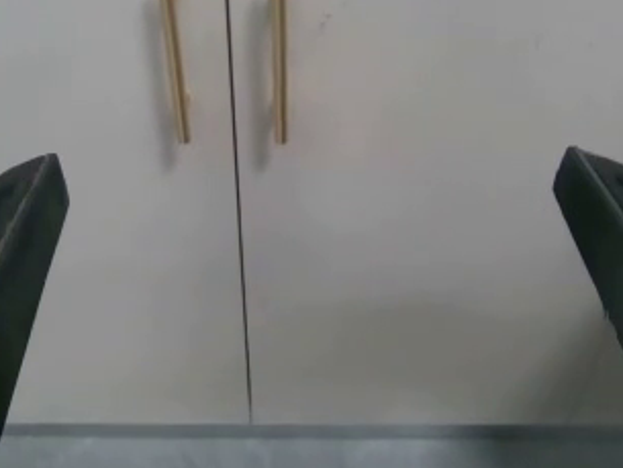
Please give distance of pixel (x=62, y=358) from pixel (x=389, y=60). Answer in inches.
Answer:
About 19.8 in apart.
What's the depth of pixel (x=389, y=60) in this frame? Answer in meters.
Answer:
0.529 m, roughly.
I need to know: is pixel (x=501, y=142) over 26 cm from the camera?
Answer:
Yes
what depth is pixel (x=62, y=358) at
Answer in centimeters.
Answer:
I'd estimate 75.5 cm.
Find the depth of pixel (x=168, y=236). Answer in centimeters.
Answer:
I'd estimate 64.1 cm.
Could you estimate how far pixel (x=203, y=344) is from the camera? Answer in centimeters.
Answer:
74.9 cm or so.
